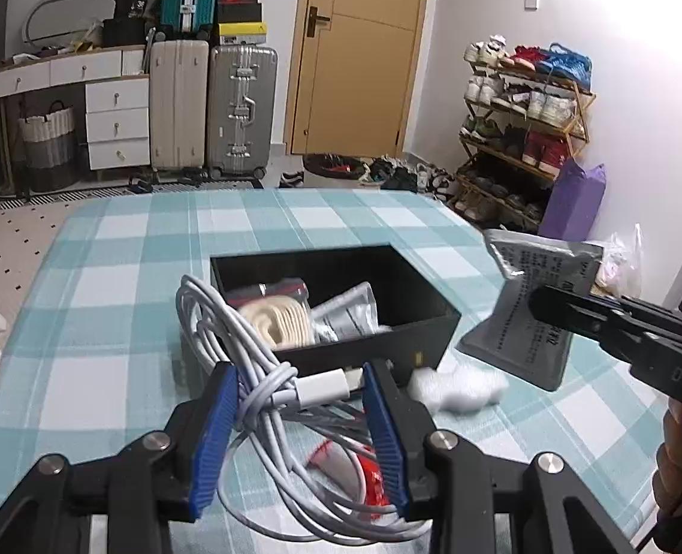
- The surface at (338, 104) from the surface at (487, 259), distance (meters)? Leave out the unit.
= 2.167
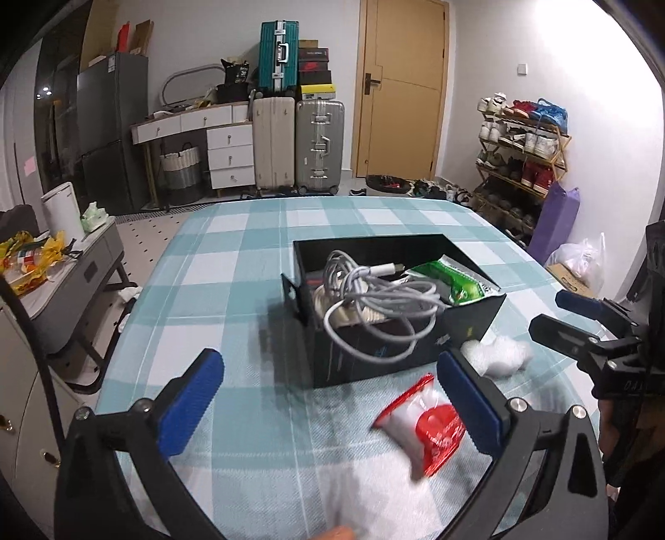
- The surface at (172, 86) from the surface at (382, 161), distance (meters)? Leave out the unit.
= 2.108
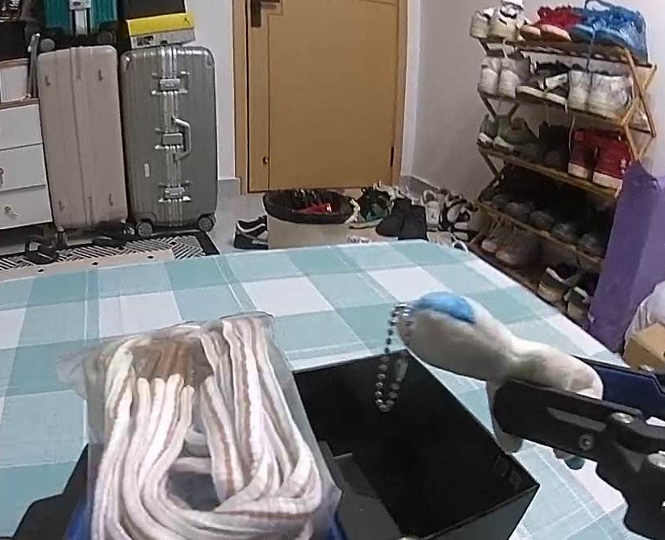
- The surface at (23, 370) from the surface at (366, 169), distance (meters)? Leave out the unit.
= 2.508
